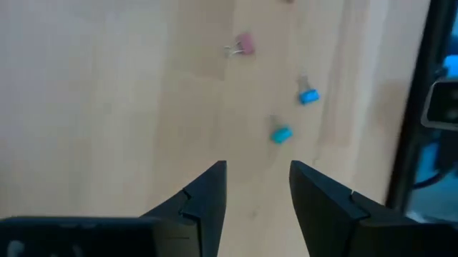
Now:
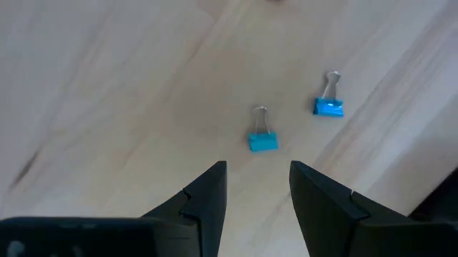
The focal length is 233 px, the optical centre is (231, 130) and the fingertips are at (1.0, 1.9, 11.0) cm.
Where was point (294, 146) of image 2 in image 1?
[301, 132]
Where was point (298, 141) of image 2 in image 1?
[302, 127]
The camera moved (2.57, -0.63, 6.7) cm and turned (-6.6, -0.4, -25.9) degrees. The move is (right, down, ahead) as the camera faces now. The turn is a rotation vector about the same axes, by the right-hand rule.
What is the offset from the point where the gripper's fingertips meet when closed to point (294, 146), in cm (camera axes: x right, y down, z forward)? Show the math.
Match in image 1: (301, 132)
Lens distortion: small
Corrected for the turn = (301, 132) rotated by (6.6, 0.4, 25.9) degrees = (301, 137)
Parallax in y = 137 − 146 = -9 px, too small to triangulate
Depth ≈ 13.7 cm
Right of the camera = (x − centre x) × depth ÷ focal length = (294 − 231) × 13.7 ÷ 233 = 3.7 cm
Down from the camera = (y − centre y) × depth ÷ focal length = (146 − 130) × 13.7 ÷ 233 = 0.9 cm
Offset = (right, down, depth) − fingertips = (3.7, 0.9, 13.7) − (1.0, 1.9, 11.0) = (2.7, -1.0, 2.7) cm
Between the fingers? no
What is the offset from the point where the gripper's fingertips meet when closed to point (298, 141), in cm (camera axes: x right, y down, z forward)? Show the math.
Match in image 1: (302, 127)
Lens distortion: small
Corrected for the turn = (302, 127) rotated by (6.6, 0.4, 25.9) degrees = (304, 133)
Parallax in y = 133 − 141 = -8 px, too small to triangulate
Depth ≈ 13.6 cm
Right of the camera = (x − centre x) × depth ÷ focal length = (298 − 231) × 13.6 ÷ 233 = 3.9 cm
Down from the camera = (y − centre y) × depth ÷ focal length = (141 − 130) × 13.6 ÷ 233 = 0.6 cm
Offset = (right, down, depth) − fingertips = (3.9, 0.6, 13.6) − (1.0, 1.9, 11.0) = (2.9, -1.3, 2.6) cm
Between the fingers? no
